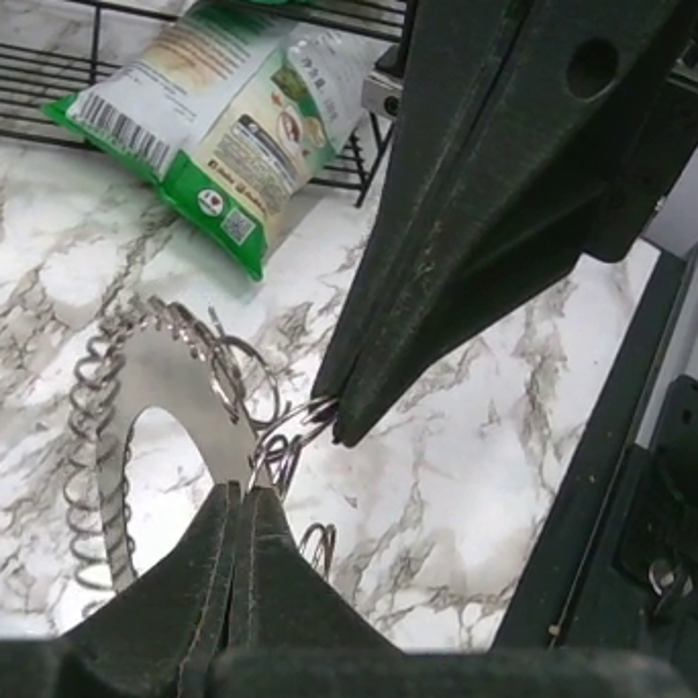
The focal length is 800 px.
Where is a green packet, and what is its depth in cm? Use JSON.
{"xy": [239, 103], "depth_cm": 51.4}
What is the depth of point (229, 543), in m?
0.113
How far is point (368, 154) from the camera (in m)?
0.652
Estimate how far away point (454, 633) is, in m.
0.443
